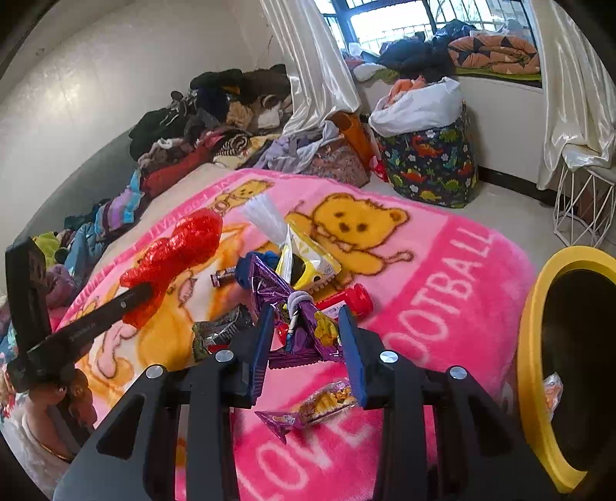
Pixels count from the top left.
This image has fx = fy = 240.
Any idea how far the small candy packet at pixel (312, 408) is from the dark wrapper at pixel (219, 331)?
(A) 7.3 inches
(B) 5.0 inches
B

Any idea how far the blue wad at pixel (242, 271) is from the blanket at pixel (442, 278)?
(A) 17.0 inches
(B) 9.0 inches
B

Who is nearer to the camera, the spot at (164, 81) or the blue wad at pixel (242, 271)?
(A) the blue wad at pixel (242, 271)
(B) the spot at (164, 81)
A

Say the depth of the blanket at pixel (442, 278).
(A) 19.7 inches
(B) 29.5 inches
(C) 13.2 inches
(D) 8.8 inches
D

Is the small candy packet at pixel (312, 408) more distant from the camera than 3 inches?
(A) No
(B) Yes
B

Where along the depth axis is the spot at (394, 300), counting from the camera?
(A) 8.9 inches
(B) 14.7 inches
A

